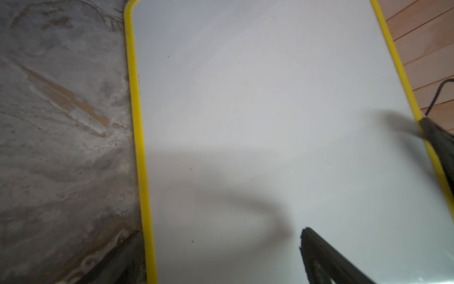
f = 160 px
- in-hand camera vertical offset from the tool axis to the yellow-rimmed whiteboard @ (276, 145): Up: 3.9 cm.
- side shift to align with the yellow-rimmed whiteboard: Right: 3.7 cm.
